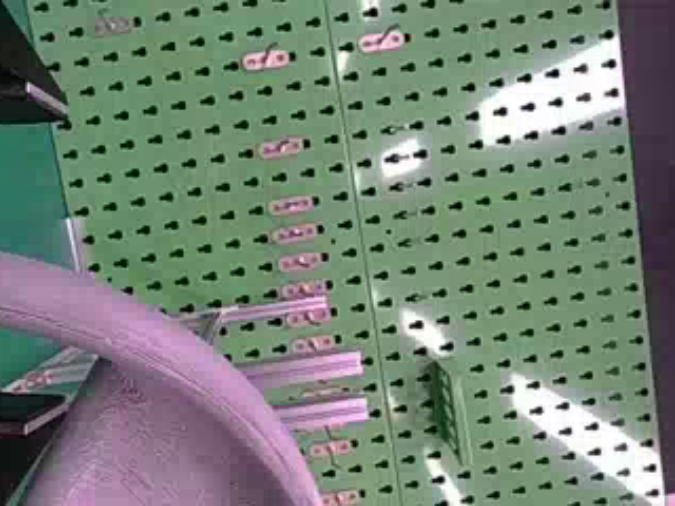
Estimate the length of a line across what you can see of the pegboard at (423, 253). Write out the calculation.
Physical span ≈ 98.7 cm
Edge pixels: (89, 253), (638, 253)
Span in pixels = 638 − 89 = 549 px
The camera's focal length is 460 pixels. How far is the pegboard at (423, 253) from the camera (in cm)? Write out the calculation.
Depth = focal length × physical span / span in pixels = 460 × 98.7 / 549 = 82.7 cm
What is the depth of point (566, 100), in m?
0.797
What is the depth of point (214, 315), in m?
0.764
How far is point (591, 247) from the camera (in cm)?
81.9
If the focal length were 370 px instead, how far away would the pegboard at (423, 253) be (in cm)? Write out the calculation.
Depth = focal length × physical span / span in pixels = 370 × 98.7 / 549 = 66.5 cm
